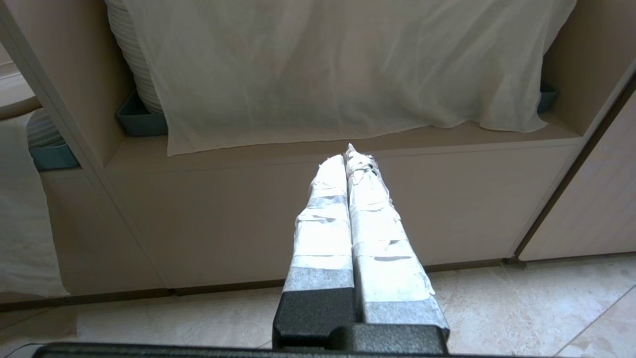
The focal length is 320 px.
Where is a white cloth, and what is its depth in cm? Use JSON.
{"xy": [279, 71], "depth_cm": 52.5}
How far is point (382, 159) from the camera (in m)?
0.550
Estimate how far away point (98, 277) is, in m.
0.701
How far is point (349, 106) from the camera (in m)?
0.555
